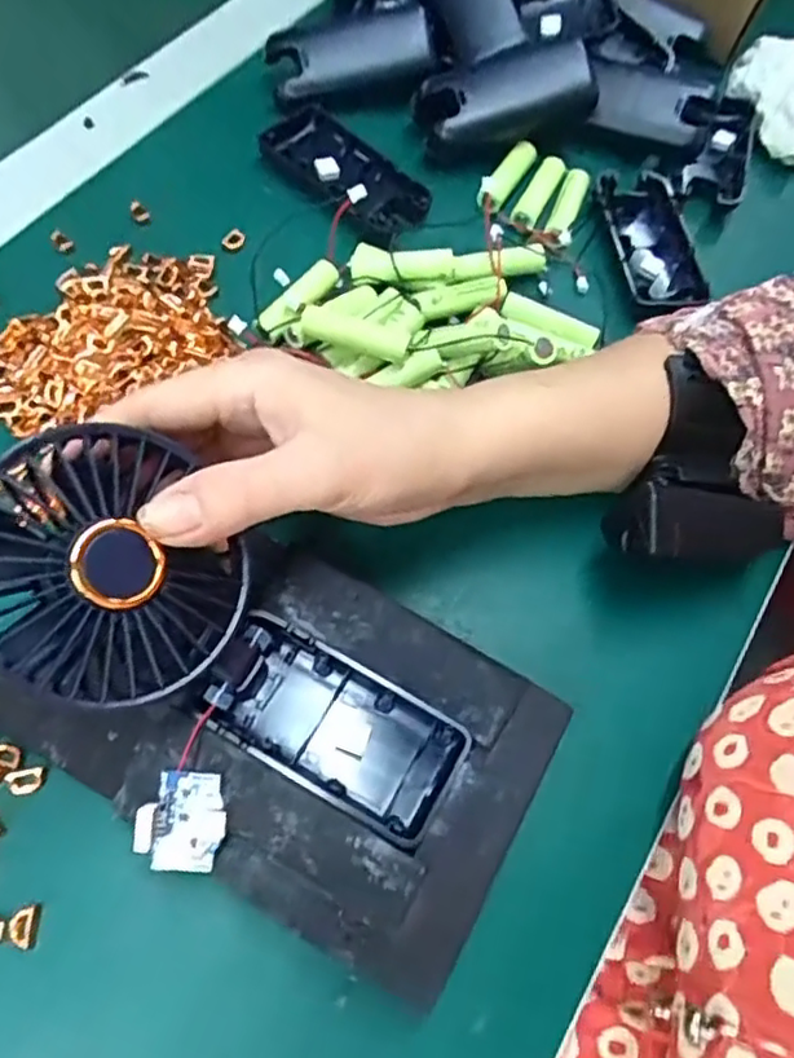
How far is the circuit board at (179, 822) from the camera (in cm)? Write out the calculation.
Endpoints: (179, 771), (179, 873)
Actual size: about 3.3 cm
Apparent size = 873 - 771 = 102 px
Focal length: about 750 px
Distance = focal length * actual size / apparent size = 750 * 3.3 / 102 = 24.3 cm
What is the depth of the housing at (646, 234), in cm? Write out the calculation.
Endpoints: (613, 175), (662, 313)
Actual size: about 7.7 cm
Apparent size = sqrt((662 - 613)^2 + (313 - 175)^2) = 146 px
Distance = focal length * actual size / apparent size = 750 * 7.7 / 146 = 39.6 cm
